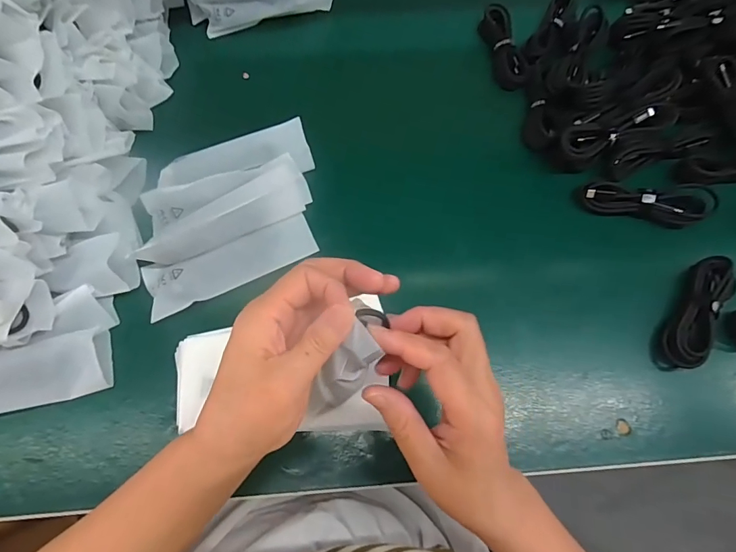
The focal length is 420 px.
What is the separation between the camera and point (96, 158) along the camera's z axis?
14.95 inches

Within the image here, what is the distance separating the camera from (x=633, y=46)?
0.482 meters

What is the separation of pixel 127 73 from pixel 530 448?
518 millimetres

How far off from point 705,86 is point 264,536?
1.996ft

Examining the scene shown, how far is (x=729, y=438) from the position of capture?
360 millimetres

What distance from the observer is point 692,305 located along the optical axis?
382mm

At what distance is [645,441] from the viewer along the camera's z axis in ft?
1.170

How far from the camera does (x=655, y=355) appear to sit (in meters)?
0.386

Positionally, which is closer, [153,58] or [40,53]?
[40,53]

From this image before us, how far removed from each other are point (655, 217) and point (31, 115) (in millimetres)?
561

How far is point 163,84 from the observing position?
0.451m

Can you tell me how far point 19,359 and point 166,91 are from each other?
1.012 feet

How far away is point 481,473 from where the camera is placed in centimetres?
23.9

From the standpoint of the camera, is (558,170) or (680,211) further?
(558,170)

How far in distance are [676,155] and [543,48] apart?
0.182 meters

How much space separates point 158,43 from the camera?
44.3 centimetres

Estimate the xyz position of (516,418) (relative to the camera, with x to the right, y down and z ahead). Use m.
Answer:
(0.125, 0.120, 0.360)

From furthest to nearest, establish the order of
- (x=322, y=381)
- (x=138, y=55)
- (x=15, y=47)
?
(x=138, y=55) → (x=15, y=47) → (x=322, y=381)

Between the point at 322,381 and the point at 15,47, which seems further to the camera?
the point at 15,47

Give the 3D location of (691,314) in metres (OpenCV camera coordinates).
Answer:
(0.281, 0.034, 0.377)

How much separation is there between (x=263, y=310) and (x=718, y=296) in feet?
1.303

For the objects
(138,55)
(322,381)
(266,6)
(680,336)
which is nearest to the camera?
(322,381)

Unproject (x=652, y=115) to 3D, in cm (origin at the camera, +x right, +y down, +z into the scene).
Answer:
(28.0, -15.9, 41.9)
